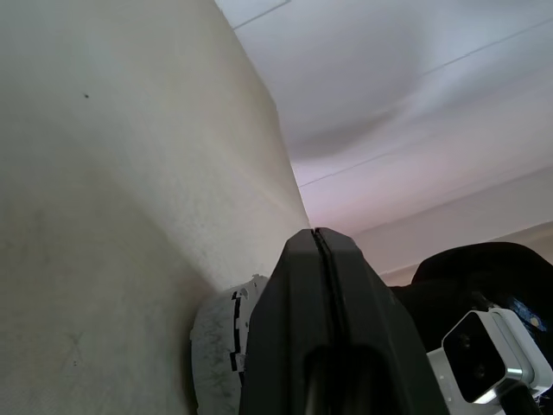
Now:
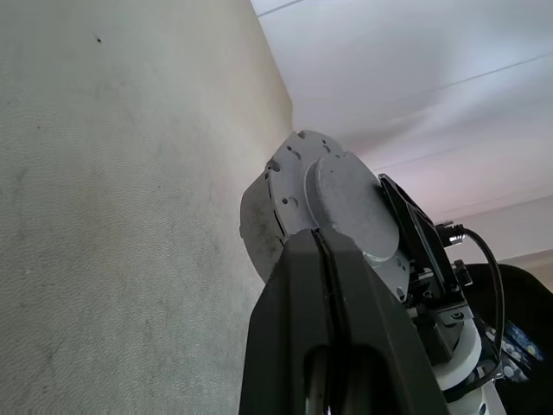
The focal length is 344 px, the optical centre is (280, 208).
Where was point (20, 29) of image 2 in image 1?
out of view
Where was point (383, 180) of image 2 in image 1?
moved
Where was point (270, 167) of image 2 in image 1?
moved
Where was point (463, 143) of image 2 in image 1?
[448, 127]
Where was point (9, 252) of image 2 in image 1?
out of view
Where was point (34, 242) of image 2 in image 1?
out of view
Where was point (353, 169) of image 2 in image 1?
moved
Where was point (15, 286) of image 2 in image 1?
out of view
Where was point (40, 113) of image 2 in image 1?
out of view
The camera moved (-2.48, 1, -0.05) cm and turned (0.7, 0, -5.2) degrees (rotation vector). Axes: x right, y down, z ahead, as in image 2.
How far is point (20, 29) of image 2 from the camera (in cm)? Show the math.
Match in image 1: out of view, so can't triangulate
Depth ~ 14.2 cm
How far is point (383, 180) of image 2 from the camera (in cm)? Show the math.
Match in image 1: it moved, so can't triangulate
Depth ~ 17.5 cm
